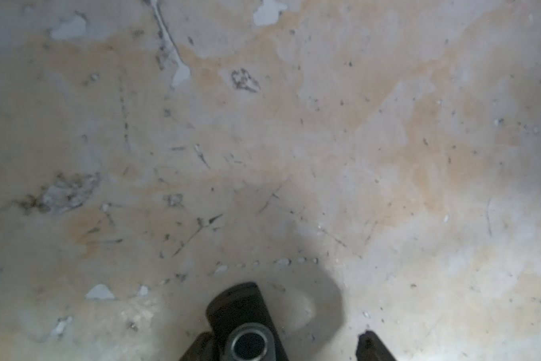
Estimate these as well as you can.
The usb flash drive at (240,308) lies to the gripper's left.
